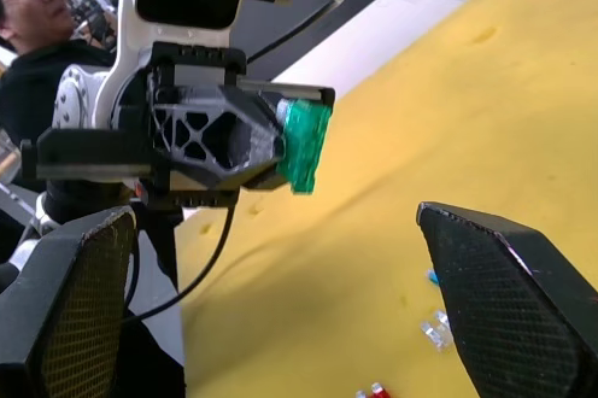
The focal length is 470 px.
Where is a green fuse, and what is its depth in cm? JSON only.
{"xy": [303, 120], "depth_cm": 10.4}
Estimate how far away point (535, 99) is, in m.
0.300
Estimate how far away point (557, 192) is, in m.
0.250
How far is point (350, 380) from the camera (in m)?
0.255
